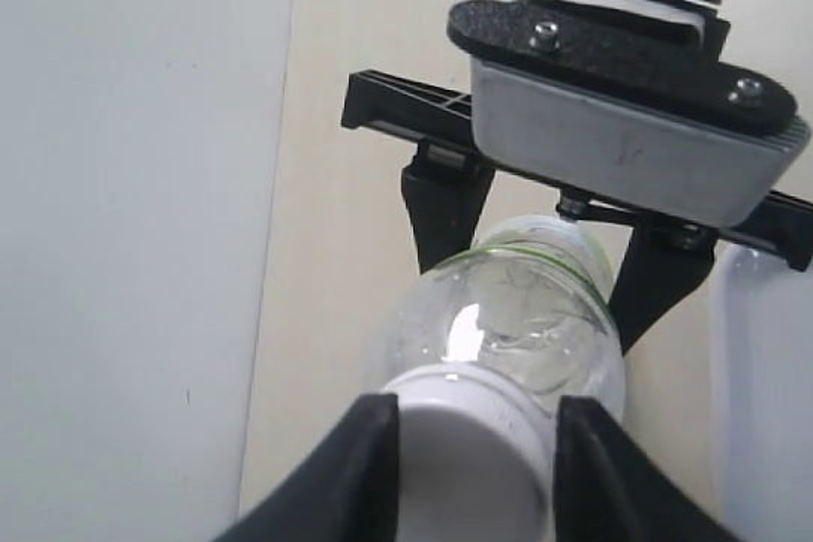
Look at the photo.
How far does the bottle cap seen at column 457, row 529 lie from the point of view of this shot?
10.9 cm.

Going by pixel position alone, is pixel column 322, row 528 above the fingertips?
No.

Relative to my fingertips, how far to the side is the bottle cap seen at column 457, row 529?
0.4 cm to the left.

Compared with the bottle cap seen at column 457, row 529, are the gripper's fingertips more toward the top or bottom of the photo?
Top.

